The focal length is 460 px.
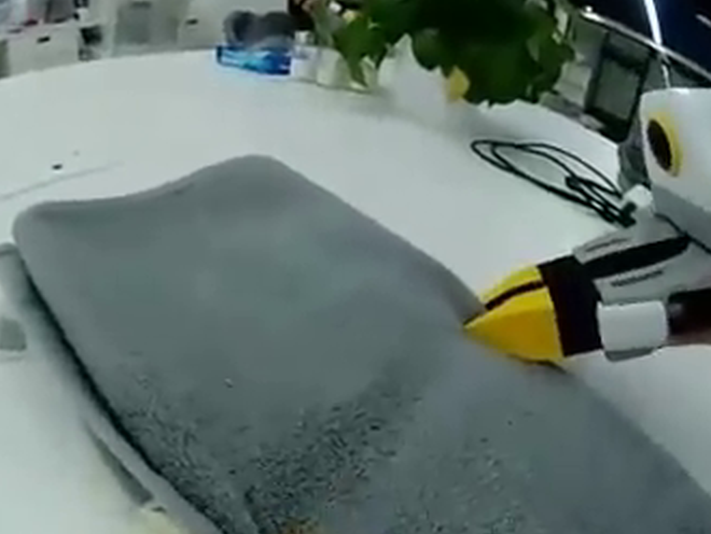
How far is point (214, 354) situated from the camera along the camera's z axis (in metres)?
0.148

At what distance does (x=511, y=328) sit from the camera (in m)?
0.200

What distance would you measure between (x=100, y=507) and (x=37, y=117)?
489mm

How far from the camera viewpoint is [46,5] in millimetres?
2242

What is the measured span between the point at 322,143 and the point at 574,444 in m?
0.360

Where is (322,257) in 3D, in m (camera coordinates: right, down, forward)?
(-0.015, -0.004, 0.211)

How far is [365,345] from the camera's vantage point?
6.86 inches

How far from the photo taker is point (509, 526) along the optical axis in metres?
0.125

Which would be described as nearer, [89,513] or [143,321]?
[89,513]

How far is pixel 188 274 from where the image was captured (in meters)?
0.177

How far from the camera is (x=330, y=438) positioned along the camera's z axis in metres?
0.135

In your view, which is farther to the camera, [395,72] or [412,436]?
[395,72]

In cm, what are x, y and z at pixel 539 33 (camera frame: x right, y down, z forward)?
(26.3, -32.1, 52.8)

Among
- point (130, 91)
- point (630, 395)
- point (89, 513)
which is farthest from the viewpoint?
point (130, 91)

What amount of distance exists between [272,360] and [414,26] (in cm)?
54.5

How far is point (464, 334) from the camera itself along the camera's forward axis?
0.202 m

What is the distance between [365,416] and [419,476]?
0.027 meters

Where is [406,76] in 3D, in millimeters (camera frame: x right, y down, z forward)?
(88, -293, 659)

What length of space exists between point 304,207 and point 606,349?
163 mm

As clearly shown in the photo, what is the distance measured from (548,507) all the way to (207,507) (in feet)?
0.376

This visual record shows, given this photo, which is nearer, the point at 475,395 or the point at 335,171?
the point at 475,395

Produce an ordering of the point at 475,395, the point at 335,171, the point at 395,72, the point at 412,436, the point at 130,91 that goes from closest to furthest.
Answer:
1. the point at 412,436
2. the point at 475,395
3. the point at 335,171
4. the point at 130,91
5. the point at 395,72

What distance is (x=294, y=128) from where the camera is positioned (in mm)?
472
